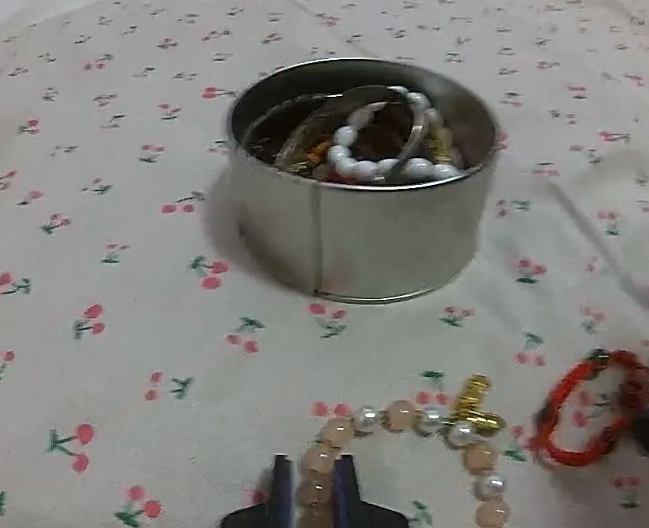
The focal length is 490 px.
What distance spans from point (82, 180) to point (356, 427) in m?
0.16

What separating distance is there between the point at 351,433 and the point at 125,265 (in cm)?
9.9

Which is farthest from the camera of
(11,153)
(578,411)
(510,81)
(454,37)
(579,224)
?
(454,37)

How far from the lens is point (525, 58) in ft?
0.91

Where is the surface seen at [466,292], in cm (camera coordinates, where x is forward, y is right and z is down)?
(16.7, 5.0, 0.9)

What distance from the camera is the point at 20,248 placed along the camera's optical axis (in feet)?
0.55

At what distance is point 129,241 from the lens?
0.17 m

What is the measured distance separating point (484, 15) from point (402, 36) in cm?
8.8

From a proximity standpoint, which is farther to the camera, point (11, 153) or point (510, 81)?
point (510, 81)

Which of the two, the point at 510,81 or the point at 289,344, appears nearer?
the point at 289,344

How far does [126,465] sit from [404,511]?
0.08 metres

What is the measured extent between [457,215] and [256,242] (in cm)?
7.0

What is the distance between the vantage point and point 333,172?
0.604 ft

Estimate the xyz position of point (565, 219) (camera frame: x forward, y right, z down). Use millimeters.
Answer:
(189, 102, -22)

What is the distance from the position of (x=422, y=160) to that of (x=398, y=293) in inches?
1.86

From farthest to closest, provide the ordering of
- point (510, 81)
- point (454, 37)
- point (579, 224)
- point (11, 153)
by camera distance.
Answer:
point (454, 37) > point (510, 81) > point (11, 153) > point (579, 224)

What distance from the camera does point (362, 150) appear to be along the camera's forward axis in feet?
0.63

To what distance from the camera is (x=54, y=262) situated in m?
0.16

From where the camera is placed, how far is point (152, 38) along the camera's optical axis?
29.1 centimetres

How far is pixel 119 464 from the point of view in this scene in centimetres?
11.7

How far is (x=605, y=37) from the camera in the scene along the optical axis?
0.32 metres

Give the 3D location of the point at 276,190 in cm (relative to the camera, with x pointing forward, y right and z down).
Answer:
(14.4, -1.4, -2.2)
